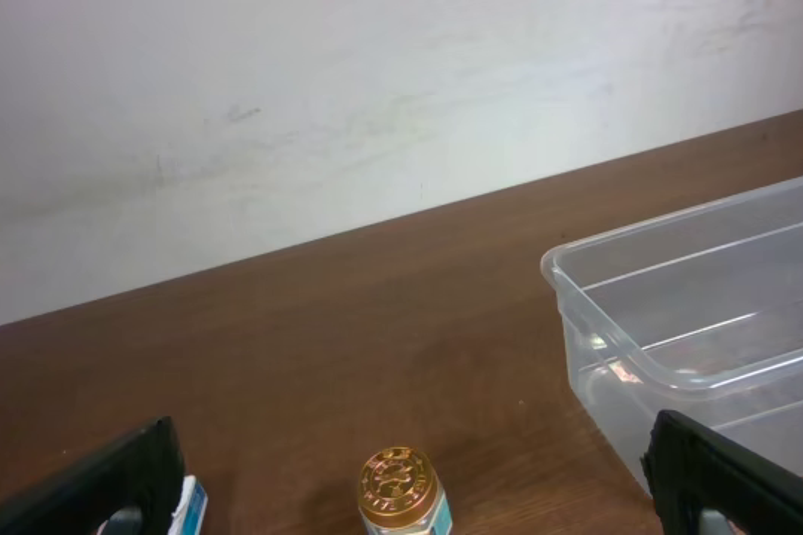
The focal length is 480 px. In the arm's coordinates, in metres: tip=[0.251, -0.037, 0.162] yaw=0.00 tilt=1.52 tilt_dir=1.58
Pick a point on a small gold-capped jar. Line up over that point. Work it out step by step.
Small gold-capped jar: pixel (403, 503)
Where the gripper would land: below the image
Offset right in the image ≈ -0.030 m
Offset up in the image ≈ 0.071 m
Image right, in the arm's axes = (cos(yaw), sin(yaw)) = (cos(0.00), sin(0.00)) = (1.000, 0.000)
Image up, in the arm's axes = (-sin(yaw), cos(yaw)) = (0.000, 1.000)
Move = offset right × image right + offset up × image up = -0.030 × (1.000, 0.000) + 0.071 × (0.000, 1.000) = (-0.030, 0.071) m
New position = tip + move = (0.251, -0.037) + (-0.030, 0.071) = (0.221, 0.034) m
Distance to move = √((-0.030)² + 0.071²) = 0.077 m
Lined up already (within 0.02 m)? 0.077 ≥ 0.02, so no
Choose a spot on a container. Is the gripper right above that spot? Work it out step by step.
Container: pixel (726, 297)
Where the gripper would land: below the image
Offset right in the image ≈ 0.192 m
Offset up in the image ≈ 0.220 m
Image right, in the arm's axes = (cos(yaw), sin(yaw)) = (cos(0.00), sin(0.00)) = (1.000, 0.000)
Image up, in the arm's axes = (-sin(yaw), cos(yaw)) = (0.000, 1.000)
Move = offset right × image right + offset up × image up = 0.192 × (1.000, 0.000) + 0.220 × (0.000, 1.000) = (0.192, 0.220) m
New position = tip + move = (0.251, -0.037) + (0.192, 0.220) = (0.443, 0.183) m
Distance to move = √(0.192² + 0.220²) = 0.292 m
Lined up (within 0.02 m)? 0.292 ≥ 0.02, so no
